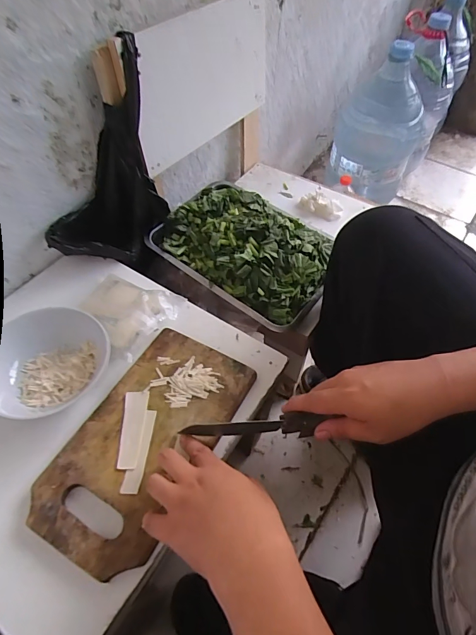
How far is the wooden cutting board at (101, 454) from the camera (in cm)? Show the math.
Endpoints: (200, 343), (69, 560)
True size ≈ 30.7 cm
Size in the image = √((200 - 69)² + (560 - 343)²) = 253 px
Focal length ≈ 370 px
Distance from the camera = focal length × true size / size in the image = 370 × 30.7 / 253 = 44.9 cm
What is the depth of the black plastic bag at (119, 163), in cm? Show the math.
Endpoints: (133, 34), (58, 250)
True size ≈ 38.3 cm
Size in the image = √((133 - 58)² + (250 - 34)²) = 229 px
Distance from the camera = focal length × true size / size in the image = 370 × 38.3 / 229 = 61.9 cm
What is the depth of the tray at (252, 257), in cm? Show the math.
Endpoints: (182, 203), (318, 297)
True size ≈ 31.5 cm
Size in the image = √((318 - 182)² + (297 - 203)²) = 165 px
Distance from the camera = focal length × true size / size in the image = 370 × 31.5 / 165 = 70.6 cm
